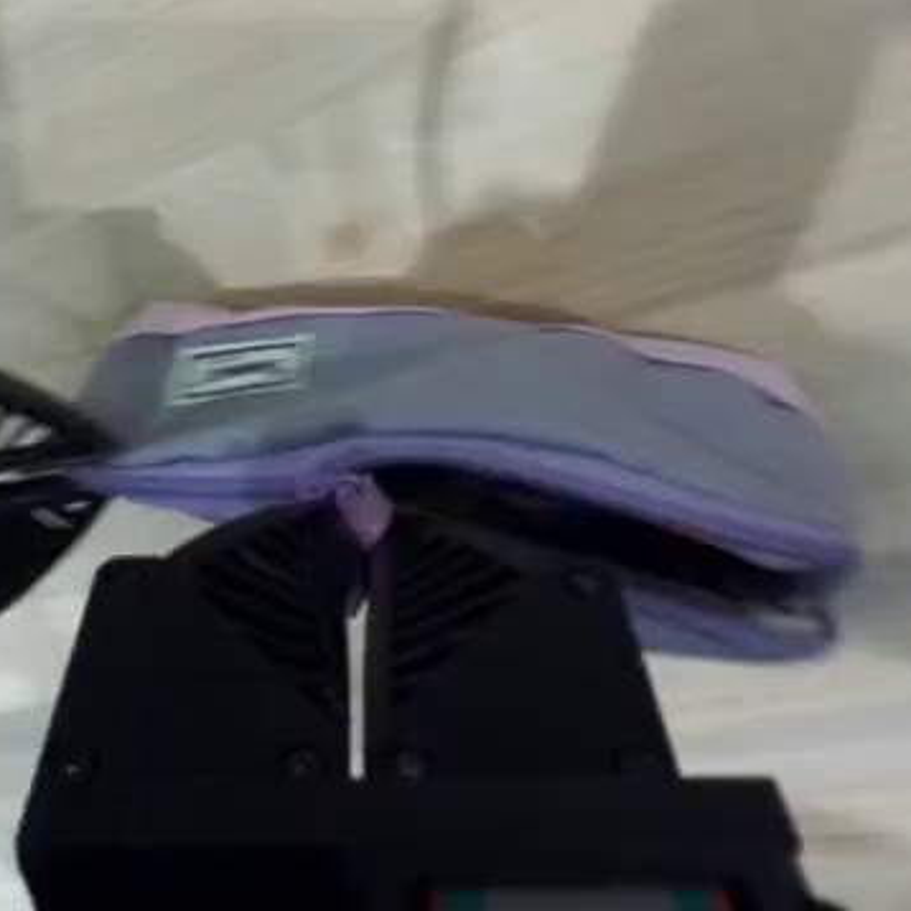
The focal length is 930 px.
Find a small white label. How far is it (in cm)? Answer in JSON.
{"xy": [243, 367], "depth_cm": 26.1}
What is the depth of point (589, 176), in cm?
27.4
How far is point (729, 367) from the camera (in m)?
0.26
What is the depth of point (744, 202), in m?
0.27
